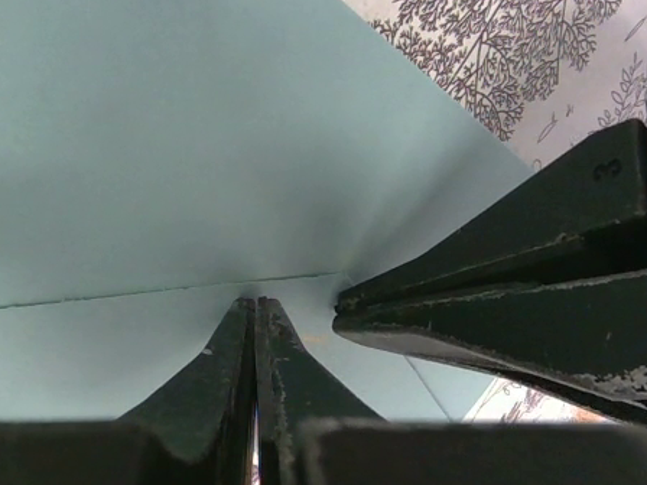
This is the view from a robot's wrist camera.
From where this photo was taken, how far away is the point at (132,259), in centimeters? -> around 12.6 cm
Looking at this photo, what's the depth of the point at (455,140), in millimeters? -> around 164 mm
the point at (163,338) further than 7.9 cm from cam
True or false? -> true
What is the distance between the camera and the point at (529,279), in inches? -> around 5.2 in
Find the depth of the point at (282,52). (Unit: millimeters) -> around 121 mm
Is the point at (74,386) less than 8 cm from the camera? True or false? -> false
